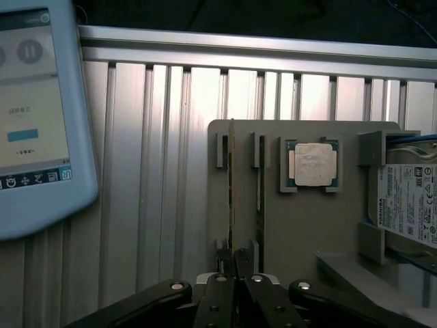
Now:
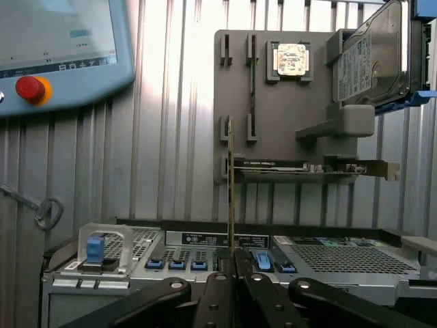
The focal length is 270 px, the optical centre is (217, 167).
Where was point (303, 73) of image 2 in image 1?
[329, 183]
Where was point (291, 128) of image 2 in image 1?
[312, 252]
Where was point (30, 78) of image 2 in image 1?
out of view
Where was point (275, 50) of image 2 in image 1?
[291, 152]
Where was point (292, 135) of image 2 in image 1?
[312, 260]
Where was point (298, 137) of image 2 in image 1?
[321, 266]
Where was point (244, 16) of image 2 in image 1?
[248, 97]
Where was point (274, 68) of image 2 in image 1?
[290, 176]
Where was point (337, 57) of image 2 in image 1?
[377, 166]
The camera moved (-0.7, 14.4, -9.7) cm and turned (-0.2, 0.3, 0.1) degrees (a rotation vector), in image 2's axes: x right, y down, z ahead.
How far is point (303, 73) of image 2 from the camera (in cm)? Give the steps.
In image 1: (329, 183)
Lens distortion: small
Corrected for the turn = (329, 183) rotated by (0.2, -0.3, -0.1) degrees = (327, 182)
Parallax in y = 182 − 73 = 109 px
Pixels from centre = 182 − 167 = 15 px
Depth = (focal length × move down − pixels from centre × move ahead) ÷ parallax = (270 × 14.4 − 15 × (-9.7)) ÷ 109 = (3888 − (-145.5)) ÷ 109 = 4033.5 ÷ 109 = 37.0 cm
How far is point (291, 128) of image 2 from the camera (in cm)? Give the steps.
In image 1: (312, 252)
Lens distortion: small
Corrected for the turn = (312, 252) rotated by (0.2, -0.3, -0.1) degrees = (310, 251)
Parallax in y = 251 − 128 = 123 px
Pixels from centre = 251 − 167 = 84 px
Depth = (focal length × move down − pixels from centre × move ahead) ÷ parallax = (270 × 14.4 − 84 × (-9.7)) ÷ 123 = (3888 − (-814.8)) ÷ 123 = 4702.8 ÷ 123 = 38.2 cm
